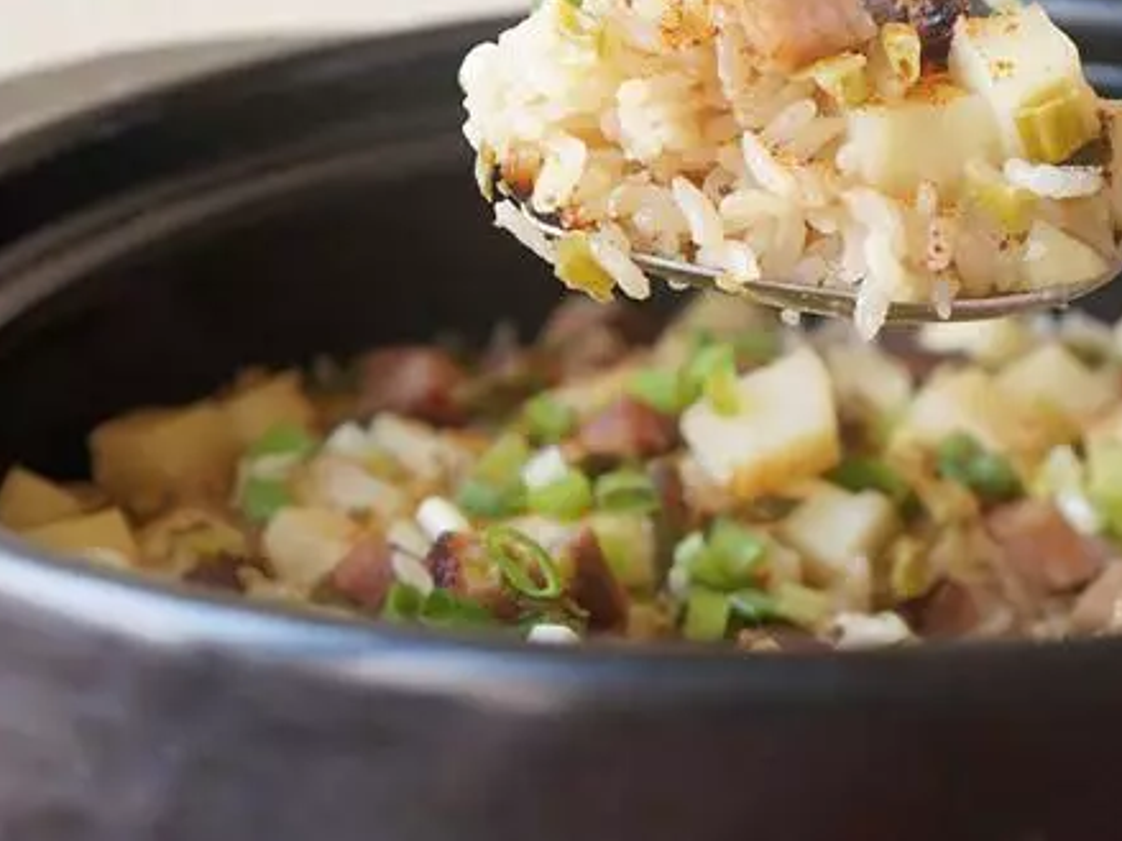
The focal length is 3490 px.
Would you say the potato cube at (164, 458) or the diced cured meat at (793, 8) is farther from the camera? the potato cube
Need depth of the rice at (762, 141) from the camera. approx. 324 mm
The food in pot at (824, 481) and the diced potato at (918, 139): which one is nearer to the camera? the diced potato
